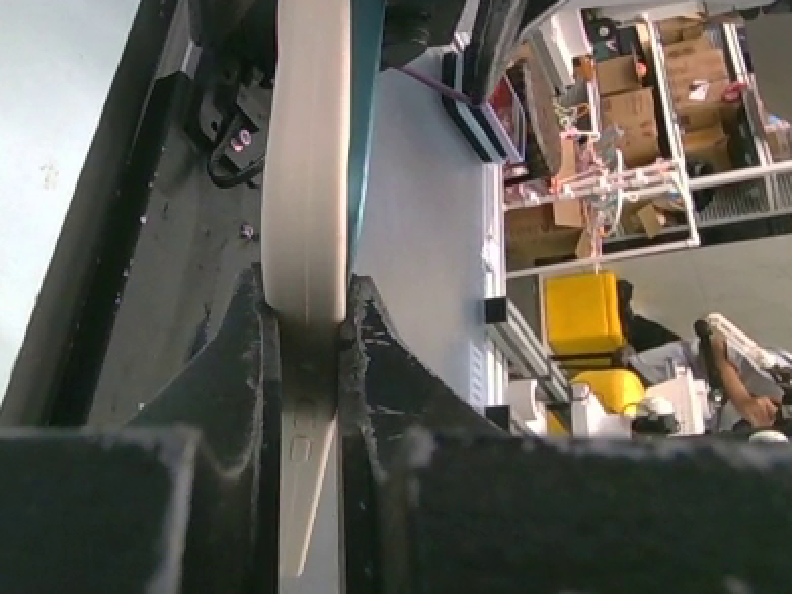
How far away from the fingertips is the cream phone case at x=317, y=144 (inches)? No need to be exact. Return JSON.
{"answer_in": 2}
